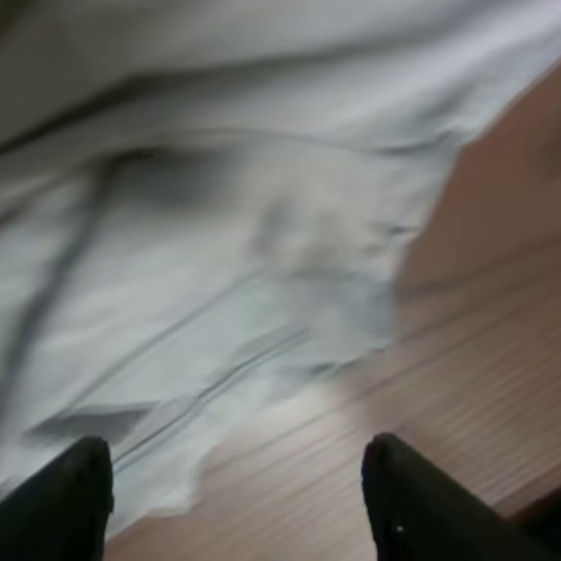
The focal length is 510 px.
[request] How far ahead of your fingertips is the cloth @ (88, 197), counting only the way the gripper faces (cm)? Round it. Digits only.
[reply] 8
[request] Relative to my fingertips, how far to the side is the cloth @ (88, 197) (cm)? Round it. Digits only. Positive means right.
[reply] -5
